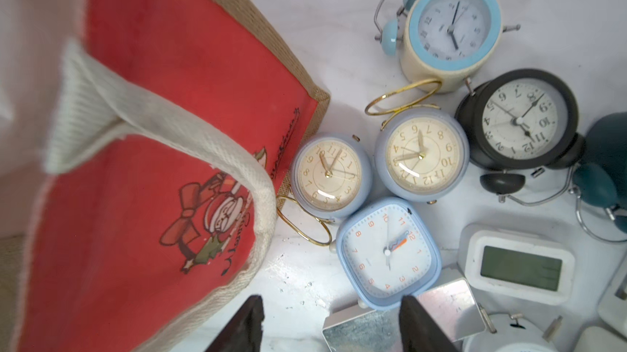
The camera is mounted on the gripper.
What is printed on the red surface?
a cartoon figure
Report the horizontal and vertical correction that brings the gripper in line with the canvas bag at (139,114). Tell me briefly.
Go 0.071 m left and 0.065 m up.
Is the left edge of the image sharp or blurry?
blurry
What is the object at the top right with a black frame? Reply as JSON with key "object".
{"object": "alarm clock"}
